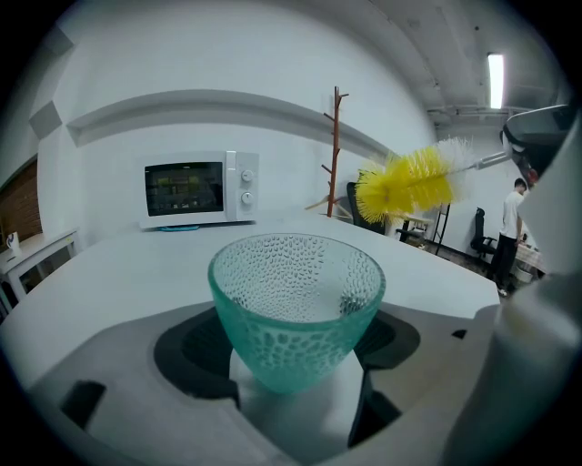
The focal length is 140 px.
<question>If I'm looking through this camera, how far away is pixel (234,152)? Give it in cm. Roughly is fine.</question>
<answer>39 centimeters</answer>
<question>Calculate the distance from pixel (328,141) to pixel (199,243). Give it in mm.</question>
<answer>1227 millimeters</answer>
